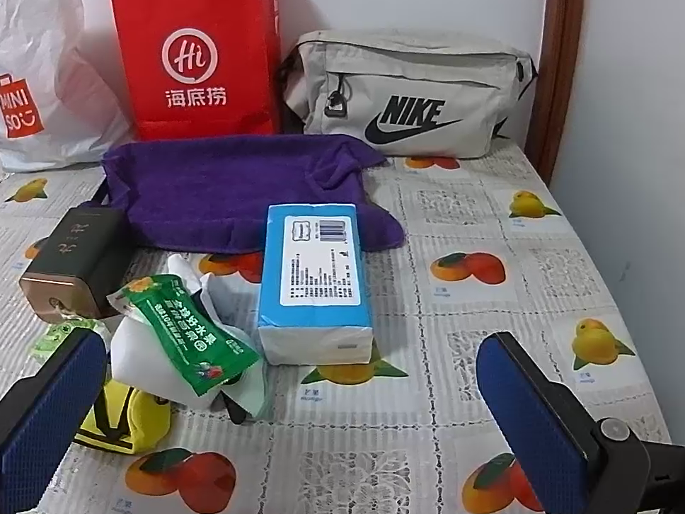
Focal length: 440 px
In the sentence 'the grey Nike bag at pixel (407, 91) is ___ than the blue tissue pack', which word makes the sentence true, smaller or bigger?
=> Bigger.
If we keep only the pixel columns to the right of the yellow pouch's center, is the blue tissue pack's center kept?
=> Yes.
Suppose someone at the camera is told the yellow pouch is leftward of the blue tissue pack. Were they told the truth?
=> Yes.
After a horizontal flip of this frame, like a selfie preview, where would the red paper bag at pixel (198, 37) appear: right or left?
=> Right.
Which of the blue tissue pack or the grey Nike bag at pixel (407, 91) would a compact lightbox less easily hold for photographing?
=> The grey Nike bag.
